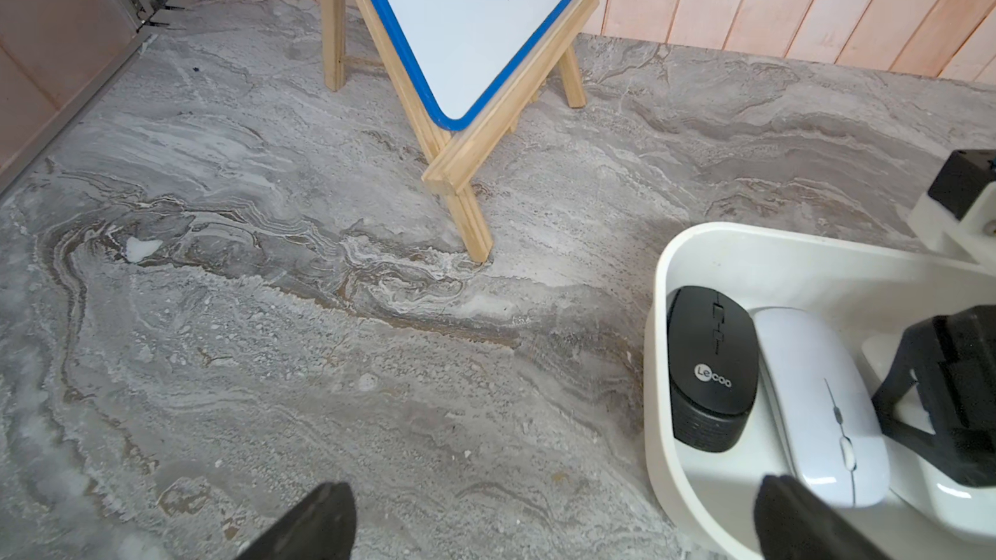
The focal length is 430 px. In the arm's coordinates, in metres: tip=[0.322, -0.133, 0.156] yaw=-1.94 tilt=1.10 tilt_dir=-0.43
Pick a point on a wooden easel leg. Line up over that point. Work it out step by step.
Wooden easel leg: pixel (335, 65)
Spot straight below the gripper: (524, 541)
Offset right in the image ~ -0.170 m
Offset up in the image ~ 0.307 m
Image right, in the arm's axes = (cos(yaw), sin(yaw)) = (cos(-1.94), sin(-1.94)) = (-0.361, -0.933)
Image up, in the arm's axes = (-sin(yaw), cos(yaw)) = (0.933, -0.361)
Move = offset right * image right + offset up * image up = -0.170 * (-0.361, -0.933) + 0.307 * (0.933, -0.361) = (0.348, 0.048) m
Goal = tip + move = (0.322, -0.133) + (0.348, 0.048) = (0.670, -0.085) m
Distance to move = sqrt(0.348**2 + 0.048**2) = 0.351 m
Lined up to begin with (within 0.02 m)? 0.351 >= 0.02, so no
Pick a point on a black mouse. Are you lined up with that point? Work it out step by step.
Black mouse: pixel (713, 335)
Spot straight below the gripper: (524, 541)
Offset right in the image ~ 0.104 m
Offset up in the image ~ 0.094 m
Image right, in the arm's axes = (cos(yaw), sin(yaw)) = (cos(-1.94), sin(-1.94)) = (-0.361, -0.933)
Image up, in the arm's axes = (-sin(yaw), cos(yaw)) = (0.933, -0.361)
Move = offset right * image right + offset up * image up = 0.104 * (-0.361, -0.933) + 0.094 * (0.933, -0.361) = (0.050, -0.131) m
Goal = tip + move = (0.322, -0.133) + (0.050, -0.131) = (0.372, -0.264) m
Distance to move = sqrt(0.050**2 + (-0.131)**2) = 0.140 m
Lined up (within 0.02 m)? 0.140 >= 0.02, so no
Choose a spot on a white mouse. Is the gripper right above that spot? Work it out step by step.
White mouse: pixel (823, 402)
Spot straight below the gripper: (524, 541)
Offset right in the image ~ 0.164 m
Offset up in the image ~ 0.061 m
Image right, in the arm's axes = (cos(yaw), sin(yaw)) = (cos(-1.94), sin(-1.94)) = (-0.361, -0.933)
Image up, in the arm's axes = (-sin(yaw), cos(yaw)) = (0.933, -0.361)
Move = offset right * image right + offset up * image up = 0.164 * (-0.361, -0.933) + 0.061 * (0.933, -0.361) = (-0.002, -0.175) m
Goal = tip + move = (0.322, -0.133) + (-0.002, -0.175) = (0.320, -0.308) m
Distance to move = sqrt((-0.002)**2 + (-0.175)**2) = 0.175 m
Lined up (within 0.02 m)? 0.175 >= 0.02, so no
